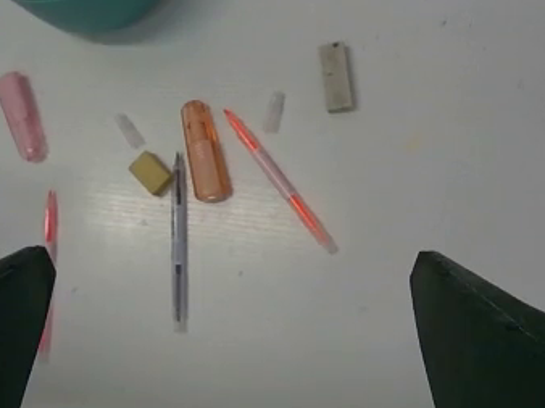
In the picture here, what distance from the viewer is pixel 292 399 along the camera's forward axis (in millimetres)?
488

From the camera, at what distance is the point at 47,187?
550 millimetres

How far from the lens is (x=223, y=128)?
0.520 metres

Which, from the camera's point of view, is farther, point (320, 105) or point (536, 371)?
point (320, 105)

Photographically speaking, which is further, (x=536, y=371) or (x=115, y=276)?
(x=115, y=276)

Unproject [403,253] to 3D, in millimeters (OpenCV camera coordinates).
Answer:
(98, 37, 481)

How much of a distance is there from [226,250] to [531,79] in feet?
0.874

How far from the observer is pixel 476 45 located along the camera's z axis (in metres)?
0.484

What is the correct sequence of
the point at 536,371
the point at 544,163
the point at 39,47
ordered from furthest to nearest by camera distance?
the point at 39,47, the point at 544,163, the point at 536,371

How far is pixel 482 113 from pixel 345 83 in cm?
10.5

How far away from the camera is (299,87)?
51.0 centimetres

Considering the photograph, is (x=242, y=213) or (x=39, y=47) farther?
(x=39, y=47)

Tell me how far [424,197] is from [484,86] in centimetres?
9.6

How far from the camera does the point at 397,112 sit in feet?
1.613

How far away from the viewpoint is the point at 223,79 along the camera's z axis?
525mm

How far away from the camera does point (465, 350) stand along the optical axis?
0.115m

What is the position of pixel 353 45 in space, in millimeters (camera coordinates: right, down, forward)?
(65, -126, 504)

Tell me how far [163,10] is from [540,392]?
514mm

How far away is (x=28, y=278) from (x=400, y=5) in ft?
1.416

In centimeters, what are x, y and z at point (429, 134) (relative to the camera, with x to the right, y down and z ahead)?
(12.0, -5.3, 48.5)

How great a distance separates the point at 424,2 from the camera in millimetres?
495

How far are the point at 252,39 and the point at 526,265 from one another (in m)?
0.276

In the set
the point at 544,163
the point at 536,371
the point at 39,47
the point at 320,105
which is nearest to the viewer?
the point at 536,371
